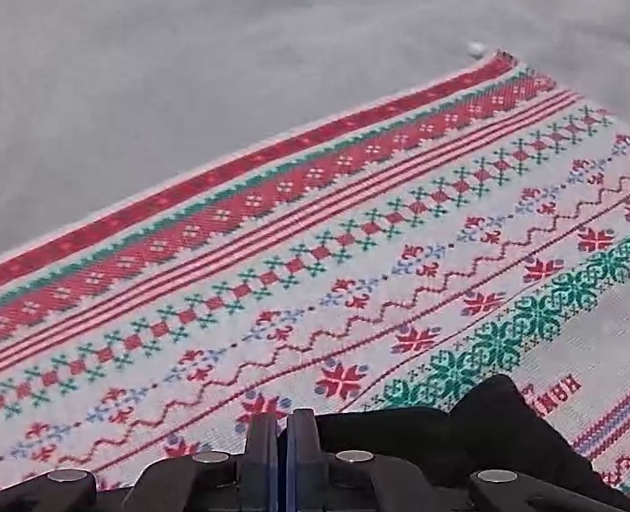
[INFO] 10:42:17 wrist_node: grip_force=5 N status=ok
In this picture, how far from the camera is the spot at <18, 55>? 409 mm.
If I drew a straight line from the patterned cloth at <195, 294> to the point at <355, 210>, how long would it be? 69 mm.
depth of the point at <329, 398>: 198 mm.
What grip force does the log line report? The log line reports a grip force of 5 N.
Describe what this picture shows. A white cloth with red, green and blue patterns lies on a grey surface, with a dark gripper and something black at the bottom of the view.
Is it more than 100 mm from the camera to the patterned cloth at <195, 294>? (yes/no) Yes.
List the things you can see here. A patterned cloth, a plain grey surface, a black object and the dark jaws of a gripper.
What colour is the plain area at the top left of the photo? Light grey
